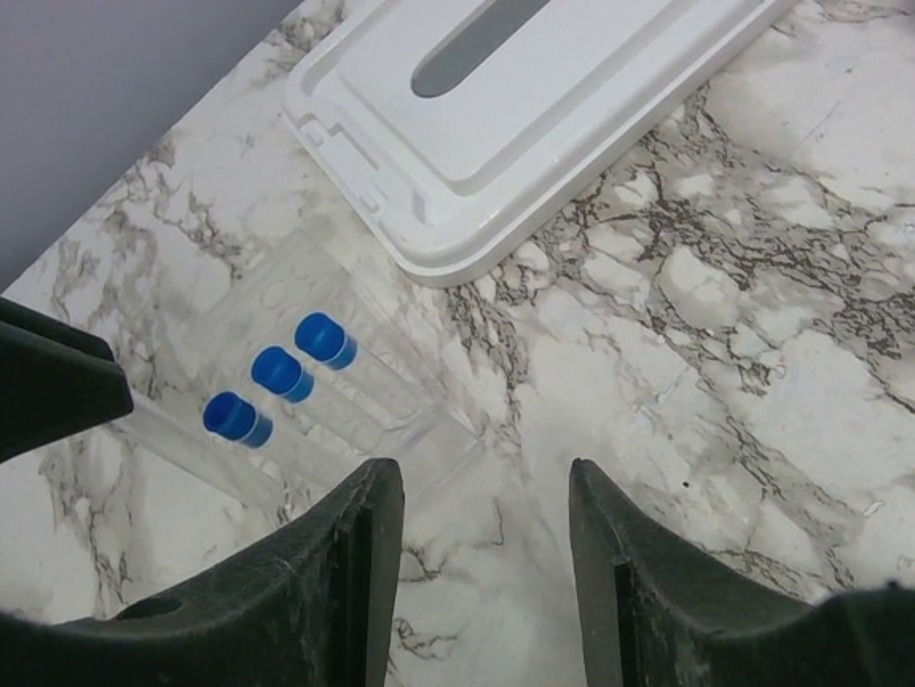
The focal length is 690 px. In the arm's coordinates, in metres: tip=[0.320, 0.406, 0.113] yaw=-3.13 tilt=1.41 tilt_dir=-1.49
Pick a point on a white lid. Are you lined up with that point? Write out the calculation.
White lid: pixel (459, 166)
Going straight down, the gripper lands at: (606, 578)
Error right in the image ≈ -0.047 m
Error up in the image ≈ 0.185 m
Image right, in the arm's axes = (cos(yaw), sin(yaw)) = (cos(-3.13), sin(-3.13)) = (-1.000, -0.012)
Image up, in the arm's axes = (-sin(yaw), cos(yaw)) = (0.012, -1.000)
Move = error right × image right + error up × image up = -0.047 × (-1.000, -0.012) + 0.185 × (0.012, -1.000) = (0.049, -0.184) m
New position = tip + move = (0.320, 0.406) + (0.049, -0.184) = (0.369, 0.222) m
Distance to move = √(0.049² + (-0.184)²) = 0.190 m
Lined up (within 0.02 m)? 0.190 ≥ 0.02, so no
